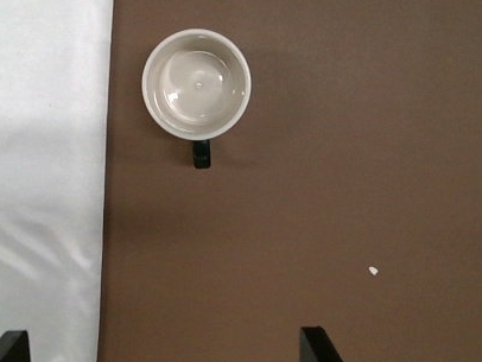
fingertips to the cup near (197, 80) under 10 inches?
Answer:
no
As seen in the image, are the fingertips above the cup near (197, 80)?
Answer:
no
